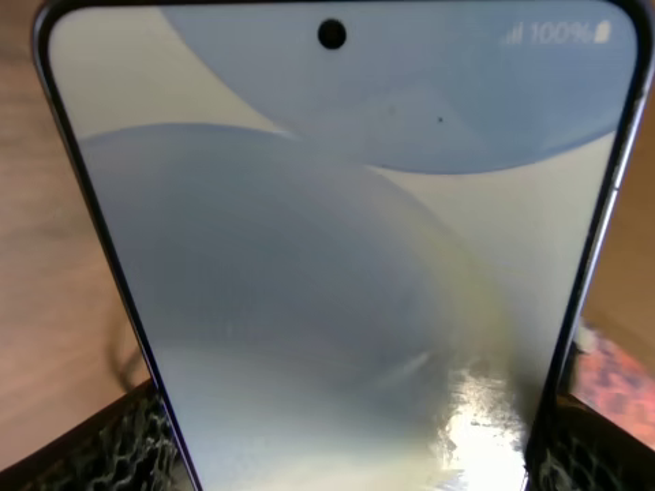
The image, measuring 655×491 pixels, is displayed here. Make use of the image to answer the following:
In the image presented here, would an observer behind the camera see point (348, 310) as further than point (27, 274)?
No

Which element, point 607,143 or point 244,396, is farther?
point 244,396

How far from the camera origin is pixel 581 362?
944 mm

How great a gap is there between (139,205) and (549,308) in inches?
2.64

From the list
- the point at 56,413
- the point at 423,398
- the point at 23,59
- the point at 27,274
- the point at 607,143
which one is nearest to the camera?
the point at 607,143

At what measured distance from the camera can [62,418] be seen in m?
0.286

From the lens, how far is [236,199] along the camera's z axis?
67mm

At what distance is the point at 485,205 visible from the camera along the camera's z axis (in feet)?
0.209

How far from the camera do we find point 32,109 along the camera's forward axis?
15.8cm

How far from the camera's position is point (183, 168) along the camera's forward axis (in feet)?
0.215

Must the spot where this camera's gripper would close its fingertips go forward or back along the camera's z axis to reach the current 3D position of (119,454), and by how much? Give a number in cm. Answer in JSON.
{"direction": "back", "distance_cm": 2.2}

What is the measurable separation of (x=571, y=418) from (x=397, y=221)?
1.86 inches

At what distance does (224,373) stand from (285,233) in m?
0.033

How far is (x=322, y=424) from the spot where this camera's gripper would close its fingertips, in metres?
0.009

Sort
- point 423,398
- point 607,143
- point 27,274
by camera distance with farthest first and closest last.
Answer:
point 27,274, point 423,398, point 607,143

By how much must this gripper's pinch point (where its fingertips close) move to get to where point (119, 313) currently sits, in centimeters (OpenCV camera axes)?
(-12.3, 0.4, 16.3)

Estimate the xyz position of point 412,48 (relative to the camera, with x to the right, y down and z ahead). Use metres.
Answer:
(0.011, -0.025, 0.055)

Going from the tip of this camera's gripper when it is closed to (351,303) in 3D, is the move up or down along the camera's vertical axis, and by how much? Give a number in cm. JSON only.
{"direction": "up", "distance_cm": 2.4}

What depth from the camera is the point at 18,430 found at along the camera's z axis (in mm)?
267

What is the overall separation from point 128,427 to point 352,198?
5.3cm

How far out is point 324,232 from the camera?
6.9 centimetres

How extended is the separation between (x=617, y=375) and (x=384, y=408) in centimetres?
104.0

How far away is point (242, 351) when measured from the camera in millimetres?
82

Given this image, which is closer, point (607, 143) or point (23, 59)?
point (607, 143)

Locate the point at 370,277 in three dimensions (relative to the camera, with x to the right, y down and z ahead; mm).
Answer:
(7, 5, 72)

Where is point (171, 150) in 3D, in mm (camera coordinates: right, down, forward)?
(-22, -13, 64)

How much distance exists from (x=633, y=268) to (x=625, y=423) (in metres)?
0.370
